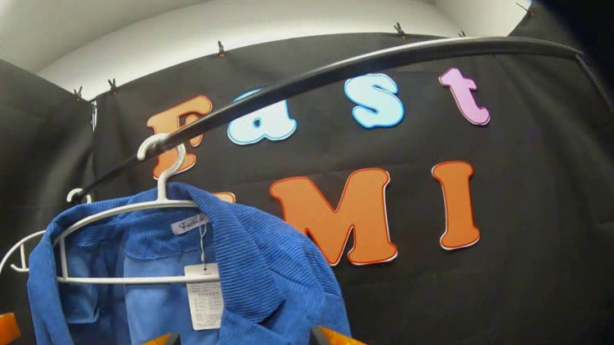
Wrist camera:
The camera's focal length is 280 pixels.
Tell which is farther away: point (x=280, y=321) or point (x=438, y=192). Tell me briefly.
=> Farther: point (x=438, y=192)
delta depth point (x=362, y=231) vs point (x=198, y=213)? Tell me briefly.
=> Looks like 486 millimeters.
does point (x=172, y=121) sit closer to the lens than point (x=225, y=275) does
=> no
